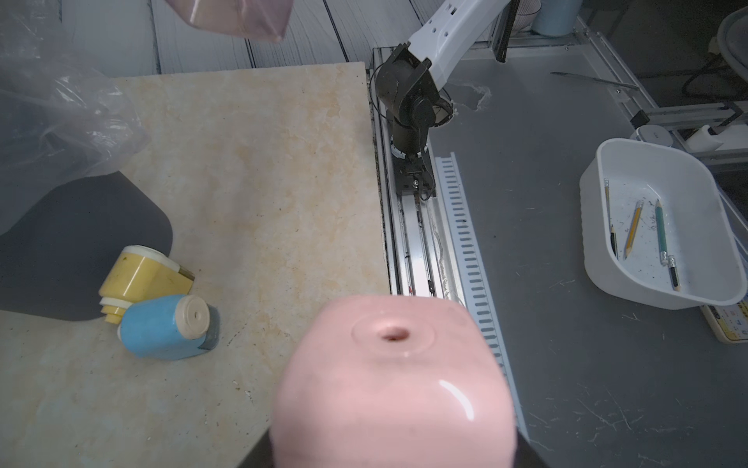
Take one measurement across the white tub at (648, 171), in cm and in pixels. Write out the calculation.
True size ≈ 24.3 cm
Edges: (656, 144), (669, 308)
Apparent size = √((669 - 656)² + (308 - 144)²) = 165 px
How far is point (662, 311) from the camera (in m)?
0.365
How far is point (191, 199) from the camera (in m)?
0.444
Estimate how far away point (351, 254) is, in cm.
40.2
